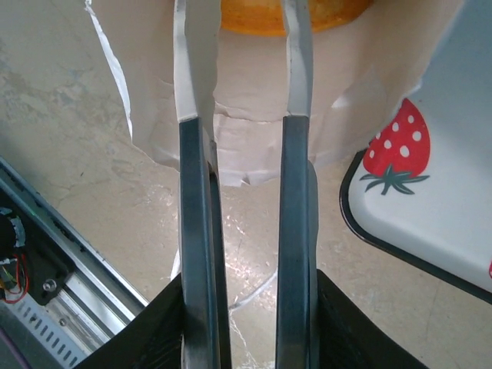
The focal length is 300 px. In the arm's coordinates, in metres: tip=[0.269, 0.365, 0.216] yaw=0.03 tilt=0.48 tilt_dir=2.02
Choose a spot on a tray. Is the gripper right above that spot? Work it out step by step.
Tray: pixel (442, 231)
Going straight down, the gripper lands at: (295, 206)
Offset right in the image ~ 0.129 m
Offset up in the image ~ -0.020 m
Image right, in the arm's axes = (cos(yaw), sin(yaw)) = (cos(0.03), sin(0.03)) = (1.000, 0.030)
Image up, in the arm's axes = (-sin(yaw), cos(yaw)) = (-0.030, 1.000)
Move = offset right * image right + offset up * image up = 0.129 * (1.000, 0.030) + (-0.020) * (-0.030, 1.000) = (0.130, -0.016) m
Target = tip + move = (0.269, 0.365) + (0.130, -0.016) = (0.399, 0.349) m
Length of the move = sqrt(0.130**2 + (-0.016)**2) = 0.131 m
Lined up (within 0.02 m)? 0.131 >= 0.02, so no
